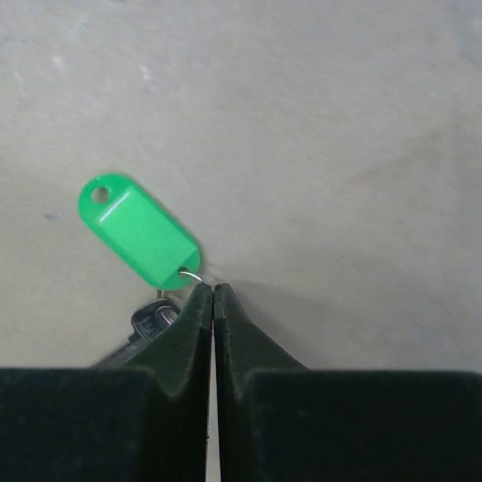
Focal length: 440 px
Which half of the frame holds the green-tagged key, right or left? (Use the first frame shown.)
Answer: Left.
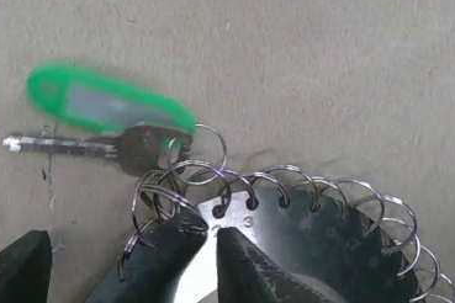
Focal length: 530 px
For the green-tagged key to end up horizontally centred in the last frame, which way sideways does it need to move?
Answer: Right.
